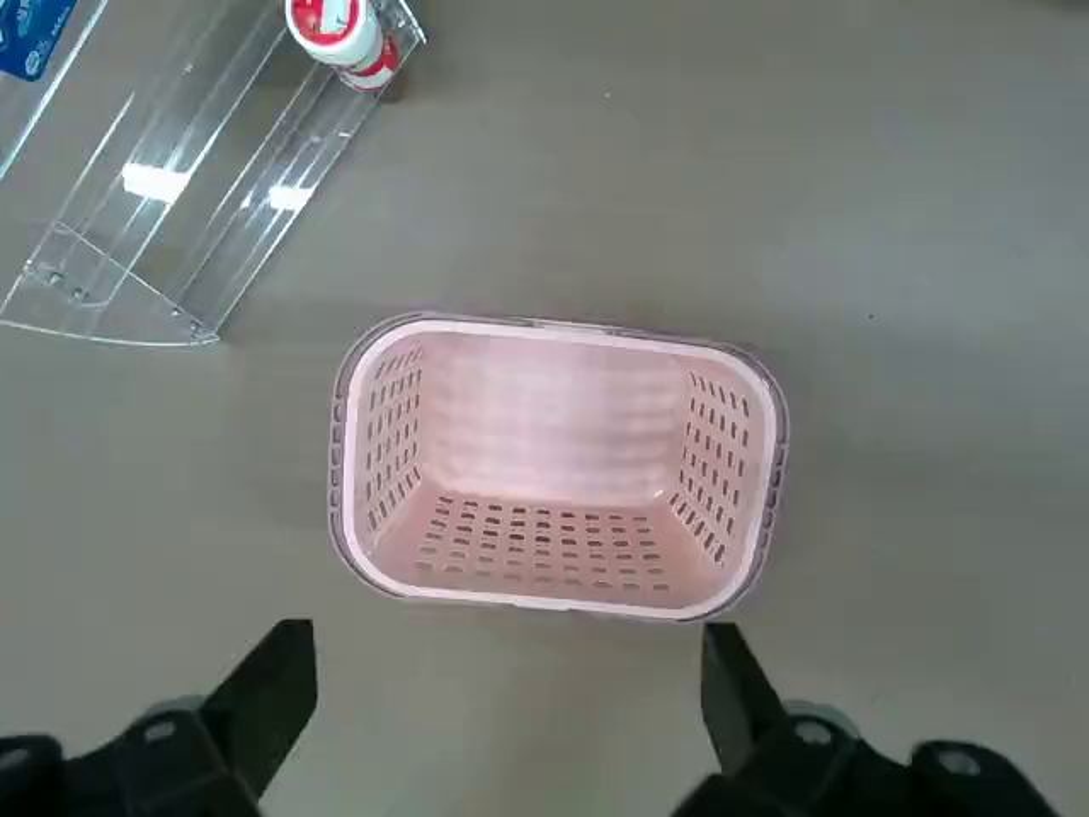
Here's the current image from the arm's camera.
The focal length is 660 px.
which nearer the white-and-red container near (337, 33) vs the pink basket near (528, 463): The white-and-red container.
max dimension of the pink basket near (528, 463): 297 mm.
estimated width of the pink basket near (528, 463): 199 mm.
